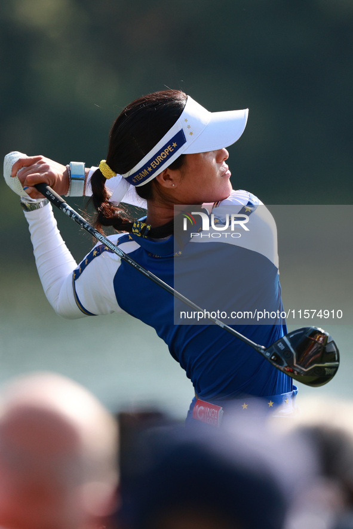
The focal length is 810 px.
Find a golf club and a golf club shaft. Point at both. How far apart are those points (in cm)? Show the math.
Golf club: pixel (284, 355), depth ≈ 141.3 cm
Golf club shaft: pixel (131, 262), depth ≈ 150.1 cm
Gap in the image plane ≈ 31.5 cm
Depth gap = 150.1 − 141.3 = 8.8 cm
Distance = √(gap in the image plane² + depth gap²) = √(31.5² + 8.8²) = 32.7 cm
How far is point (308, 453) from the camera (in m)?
1.33
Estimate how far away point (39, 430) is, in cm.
136.5
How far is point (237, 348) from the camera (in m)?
1.48
